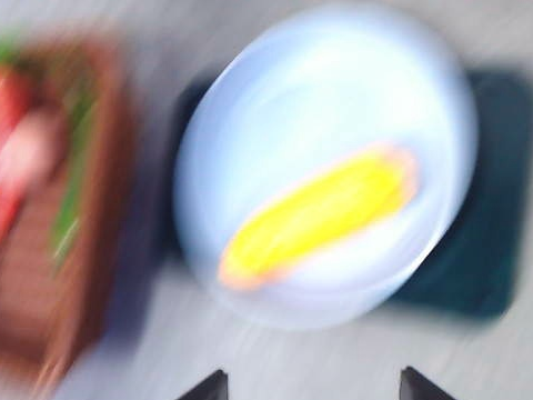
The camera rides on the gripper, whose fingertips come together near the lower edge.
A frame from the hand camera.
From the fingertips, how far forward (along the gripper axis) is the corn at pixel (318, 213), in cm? 17.0 cm
